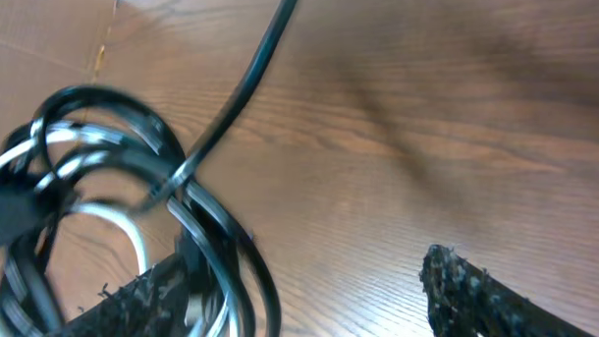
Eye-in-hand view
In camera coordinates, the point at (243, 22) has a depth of 47 cm.
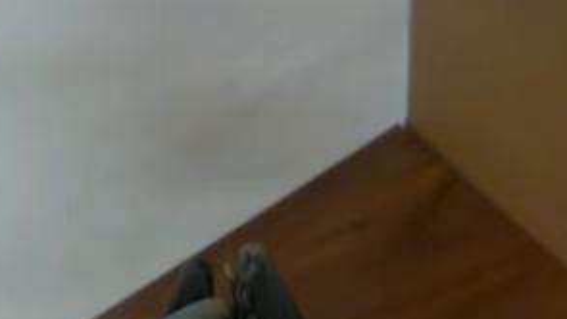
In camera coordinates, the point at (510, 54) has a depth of 42 cm.
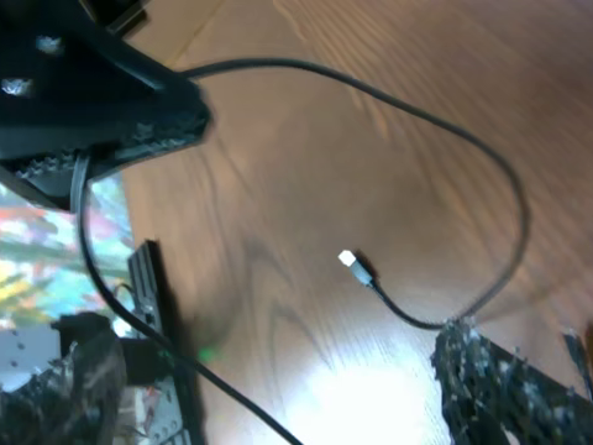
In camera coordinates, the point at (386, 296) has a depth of 40 cm.
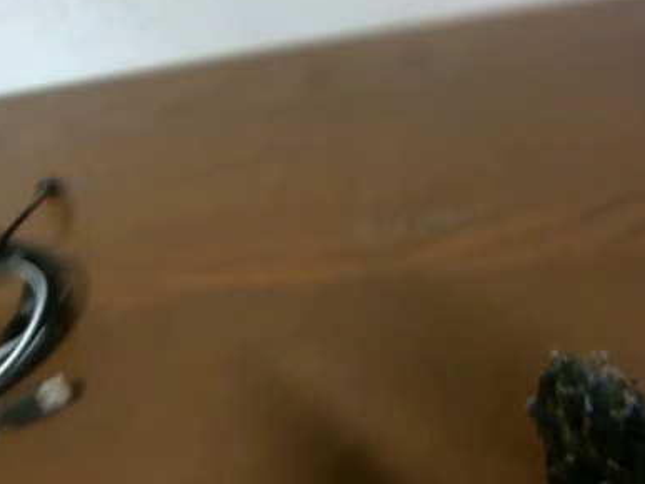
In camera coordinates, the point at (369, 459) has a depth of 23 cm.
